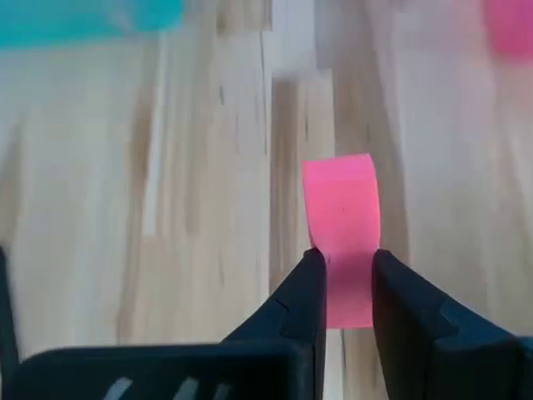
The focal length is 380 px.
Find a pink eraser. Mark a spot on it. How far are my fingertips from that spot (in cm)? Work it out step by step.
Where the fingertips would meet: pixel (353, 267), depth ≈ 10.9 cm
Pink eraser: pixel (340, 185), depth ≈ 9.8 cm
Ahead = object depth - fingertip depth = 9.8 - 10.9 = -1.1 cm
Right of the fingertips ≈ -0.4 cm
Down from the fingertips ≈ -2.3 cm
Distance = √(ahead² + right² + down²) = √((-1.1)² + (-0.4)² + (-2.3)²) = 2.6 cm
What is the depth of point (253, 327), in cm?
6.3
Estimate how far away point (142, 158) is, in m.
0.261
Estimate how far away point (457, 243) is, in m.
0.228
